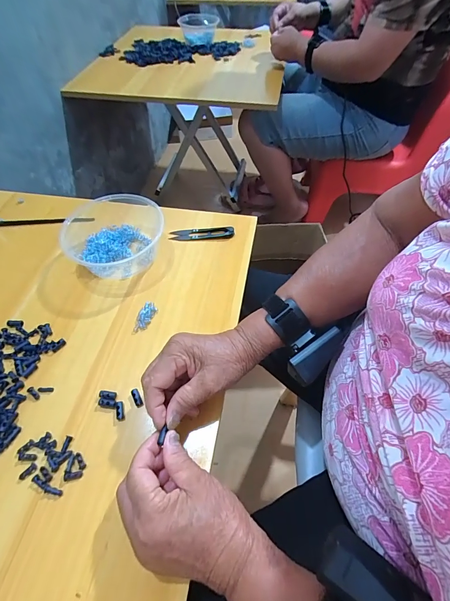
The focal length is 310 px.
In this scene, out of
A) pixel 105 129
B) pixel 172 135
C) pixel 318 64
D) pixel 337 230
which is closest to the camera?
pixel 318 64

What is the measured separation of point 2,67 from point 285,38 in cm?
73.7

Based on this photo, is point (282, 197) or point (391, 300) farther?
point (282, 197)

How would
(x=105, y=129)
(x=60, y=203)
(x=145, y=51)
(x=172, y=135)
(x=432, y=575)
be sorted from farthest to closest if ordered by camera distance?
1. (x=172, y=135)
2. (x=105, y=129)
3. (x=145, y=51)
4. (x=60, y=203)
5. (x=432, y=575)

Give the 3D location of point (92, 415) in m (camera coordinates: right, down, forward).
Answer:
(-0.146, 0.127, 0.344)

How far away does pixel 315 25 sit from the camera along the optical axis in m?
0.986

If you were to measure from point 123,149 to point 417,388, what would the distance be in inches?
51.43

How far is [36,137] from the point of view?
2.618 ft

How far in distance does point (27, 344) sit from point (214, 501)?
0.980ft

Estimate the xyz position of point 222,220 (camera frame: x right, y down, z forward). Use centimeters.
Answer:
(-0.5, -13.2, 51.4)

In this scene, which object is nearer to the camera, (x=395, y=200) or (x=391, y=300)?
(x=391, y=300)

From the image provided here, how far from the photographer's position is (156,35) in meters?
1.132

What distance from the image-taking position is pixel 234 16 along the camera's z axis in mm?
1539

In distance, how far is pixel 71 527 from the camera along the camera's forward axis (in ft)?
0.941

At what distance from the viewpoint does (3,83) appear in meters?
0.670

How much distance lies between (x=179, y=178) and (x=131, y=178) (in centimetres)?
19.4

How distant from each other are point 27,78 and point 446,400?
994 millimetres

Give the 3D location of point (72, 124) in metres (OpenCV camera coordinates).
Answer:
(-0.450, -0.519, 0.920)

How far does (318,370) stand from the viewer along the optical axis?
0.335 m

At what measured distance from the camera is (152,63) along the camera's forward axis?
0.940m

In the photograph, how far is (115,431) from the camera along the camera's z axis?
0.333 metres

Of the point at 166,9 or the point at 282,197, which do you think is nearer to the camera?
the point at 282,197

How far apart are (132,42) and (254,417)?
1.203 meters
